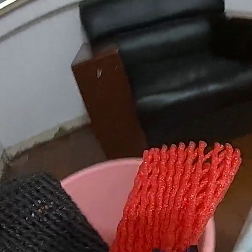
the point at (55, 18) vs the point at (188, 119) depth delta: 0.5 m
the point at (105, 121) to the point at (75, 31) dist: 0.8 m
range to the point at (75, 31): 1.6 m
